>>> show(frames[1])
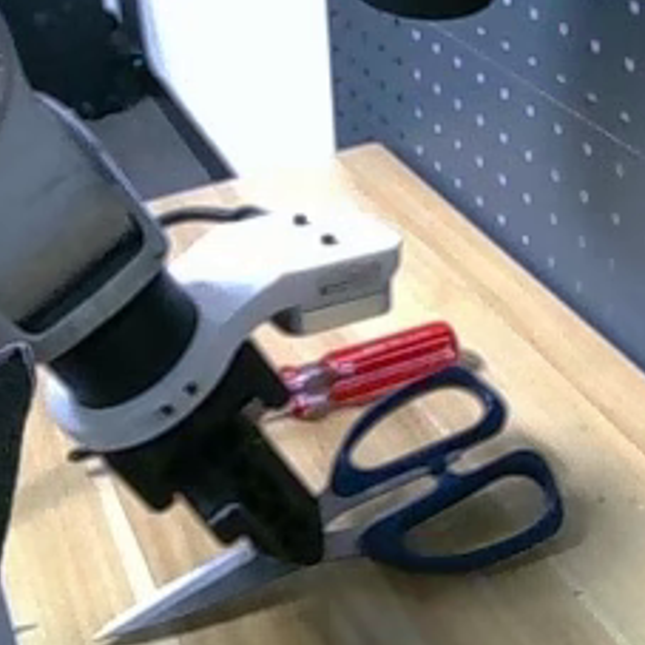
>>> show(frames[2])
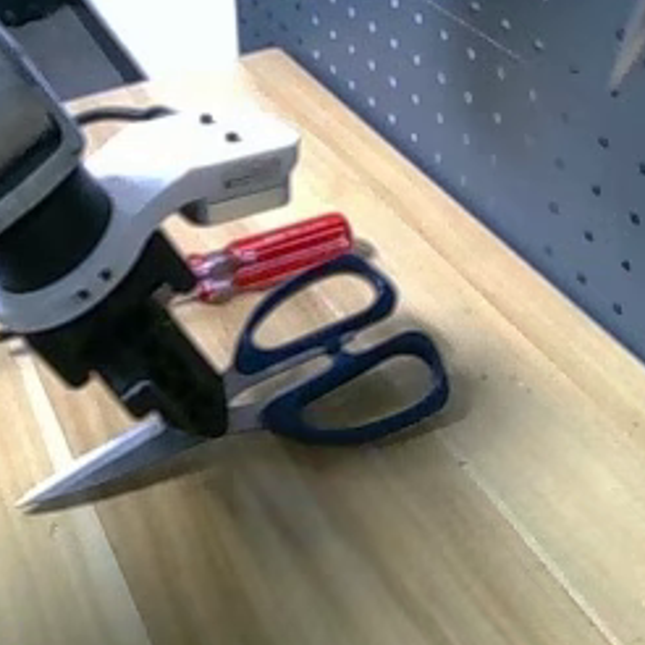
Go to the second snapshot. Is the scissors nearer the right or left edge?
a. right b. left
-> b. left
